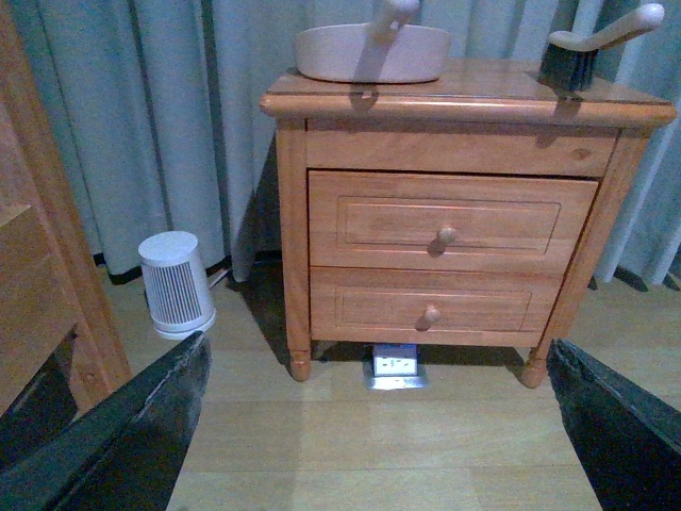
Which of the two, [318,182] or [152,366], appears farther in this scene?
[318,182]

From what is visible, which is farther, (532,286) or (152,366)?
(532,286)

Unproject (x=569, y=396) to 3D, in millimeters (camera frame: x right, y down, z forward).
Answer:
(50, 29, 91)

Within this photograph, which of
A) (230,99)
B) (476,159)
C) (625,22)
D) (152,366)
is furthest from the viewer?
(230,99)

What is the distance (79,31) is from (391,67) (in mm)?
555

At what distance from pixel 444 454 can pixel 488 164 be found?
1.450 feet

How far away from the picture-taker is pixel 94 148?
813 mm

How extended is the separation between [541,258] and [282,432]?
48.4cm

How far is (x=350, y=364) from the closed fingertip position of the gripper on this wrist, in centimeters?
73.4

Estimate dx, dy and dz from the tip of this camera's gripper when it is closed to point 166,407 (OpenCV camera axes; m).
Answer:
(-0.041, 0.006, -0.024)

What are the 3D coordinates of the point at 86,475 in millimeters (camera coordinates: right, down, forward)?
(-37, 31, 61)

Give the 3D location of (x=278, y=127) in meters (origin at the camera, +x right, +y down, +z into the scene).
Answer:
(-0.077, -0.166, 0.525)

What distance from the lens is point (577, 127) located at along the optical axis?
0.51 m

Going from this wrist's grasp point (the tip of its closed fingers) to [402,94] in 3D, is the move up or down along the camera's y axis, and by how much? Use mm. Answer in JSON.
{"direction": "up", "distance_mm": 220}

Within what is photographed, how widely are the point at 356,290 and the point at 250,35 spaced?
51.4 centimetres

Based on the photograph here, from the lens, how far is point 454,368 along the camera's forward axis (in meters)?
0.81

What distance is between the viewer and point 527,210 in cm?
57.7

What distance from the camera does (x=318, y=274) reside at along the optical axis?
2.111 feet

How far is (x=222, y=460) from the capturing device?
0.65m

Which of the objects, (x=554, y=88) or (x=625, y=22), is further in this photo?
(x=554, y=88)

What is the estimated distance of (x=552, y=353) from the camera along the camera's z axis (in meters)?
0.11

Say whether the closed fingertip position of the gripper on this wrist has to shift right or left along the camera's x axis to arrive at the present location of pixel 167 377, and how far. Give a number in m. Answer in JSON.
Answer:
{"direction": "left", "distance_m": 0.042}

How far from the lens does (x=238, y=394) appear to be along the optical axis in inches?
29.70

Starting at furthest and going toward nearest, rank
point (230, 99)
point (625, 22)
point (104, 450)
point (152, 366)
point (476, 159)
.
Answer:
point (230, 99), point (476, 159), point (625, 22), point (152, 366), point (104, 450)

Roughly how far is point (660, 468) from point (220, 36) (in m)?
0.85

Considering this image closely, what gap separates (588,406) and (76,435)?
0.09m

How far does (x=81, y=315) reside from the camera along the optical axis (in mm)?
513
